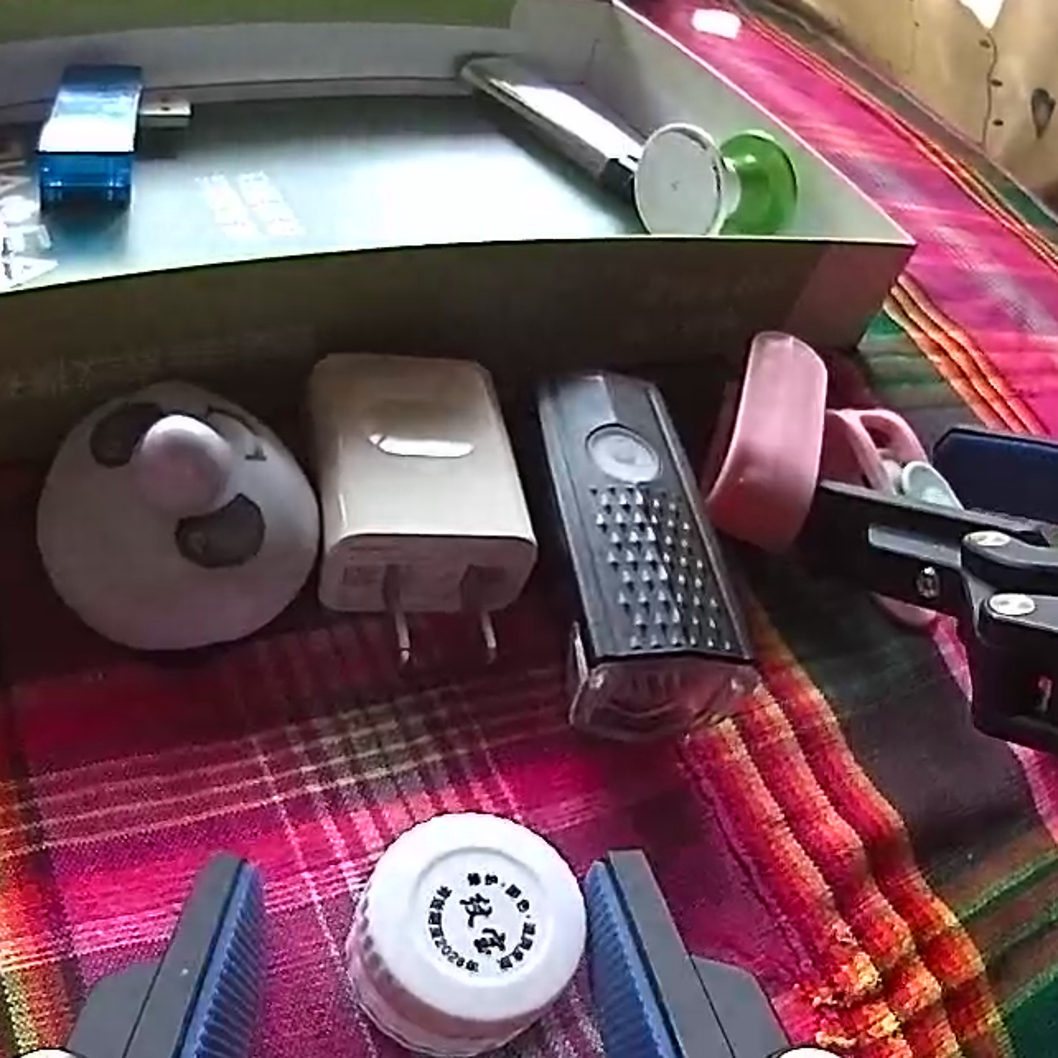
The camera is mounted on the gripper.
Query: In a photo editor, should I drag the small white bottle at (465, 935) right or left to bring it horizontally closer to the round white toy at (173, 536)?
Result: left
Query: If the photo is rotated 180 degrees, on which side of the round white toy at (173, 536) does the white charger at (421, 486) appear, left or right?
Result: left
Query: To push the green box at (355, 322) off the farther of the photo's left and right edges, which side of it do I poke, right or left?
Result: left
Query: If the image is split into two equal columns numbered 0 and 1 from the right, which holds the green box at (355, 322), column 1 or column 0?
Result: column 1
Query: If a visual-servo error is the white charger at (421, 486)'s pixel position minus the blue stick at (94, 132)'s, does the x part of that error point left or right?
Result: right
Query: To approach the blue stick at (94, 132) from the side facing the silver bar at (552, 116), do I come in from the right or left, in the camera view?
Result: right
